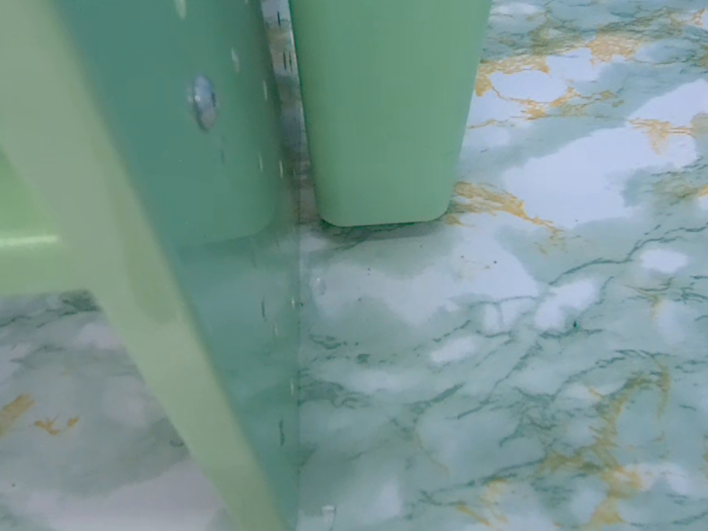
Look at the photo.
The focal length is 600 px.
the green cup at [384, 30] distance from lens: 16.8 centimetres.
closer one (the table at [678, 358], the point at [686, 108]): The table at [678, 358].
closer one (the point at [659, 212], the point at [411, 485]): The point at [411, 485].
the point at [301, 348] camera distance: 21.3 centimetres.
